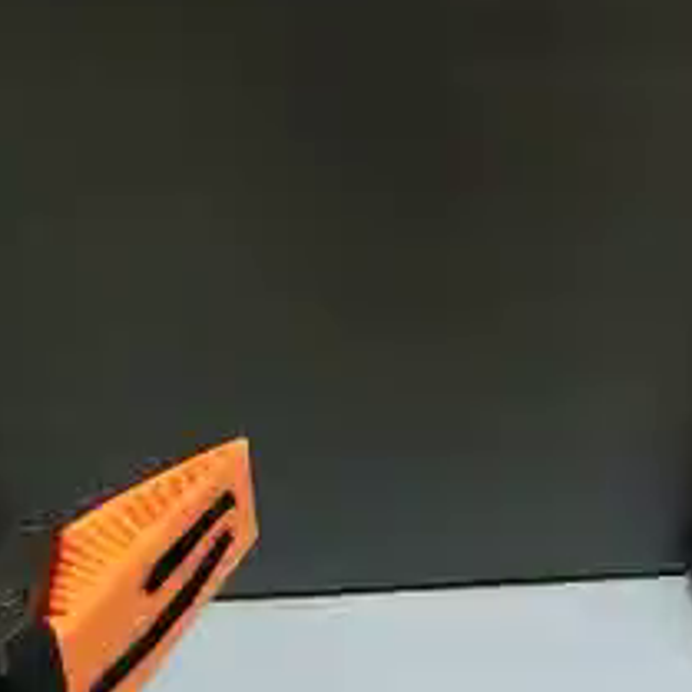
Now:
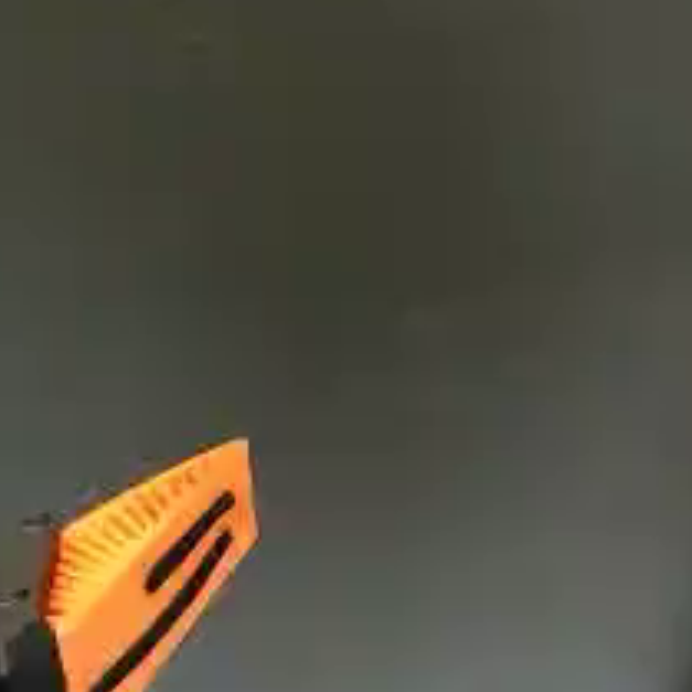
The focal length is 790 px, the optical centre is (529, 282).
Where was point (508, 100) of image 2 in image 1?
out of view
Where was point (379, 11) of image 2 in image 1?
out of view
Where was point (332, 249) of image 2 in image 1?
[427, 18]
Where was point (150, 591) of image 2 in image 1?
on the gripper
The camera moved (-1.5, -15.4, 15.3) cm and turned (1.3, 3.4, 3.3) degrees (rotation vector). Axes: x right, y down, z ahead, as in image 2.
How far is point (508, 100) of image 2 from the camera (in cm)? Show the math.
Match in image 1: out of view, so can't triangulate
Depth ≈ 37.0 cm
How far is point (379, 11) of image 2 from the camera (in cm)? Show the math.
Match in image 1: out of view, so can't triangulate
Depth ≈ 33.7 cm
